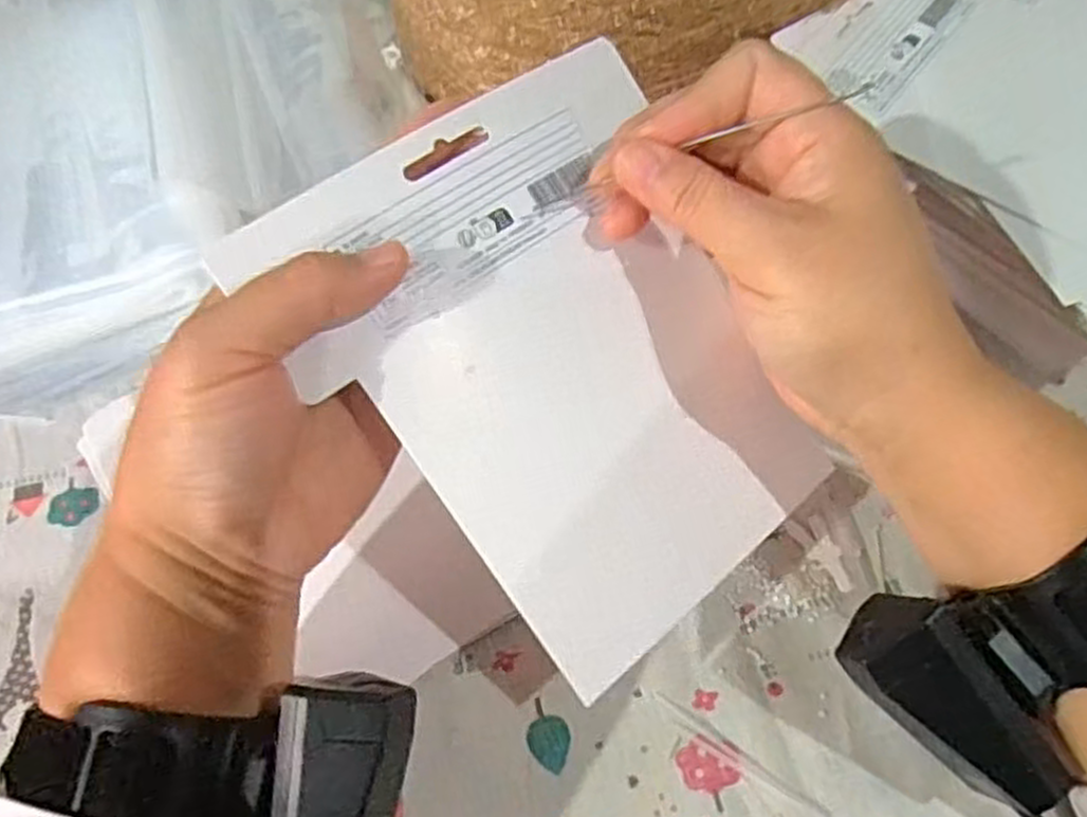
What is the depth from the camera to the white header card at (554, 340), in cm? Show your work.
Edge pixels: (399, 138), (676, 626)
Actual size across the line of sight ≈ 18.4 cm
Size in the image = √((676 - 399)² + (626 - 138)²) = 561 px
Focal length ≈ 830 px
Depth = focal length × actual size / size in the image = 830 × 18.4 / 561 = 27.2 cm
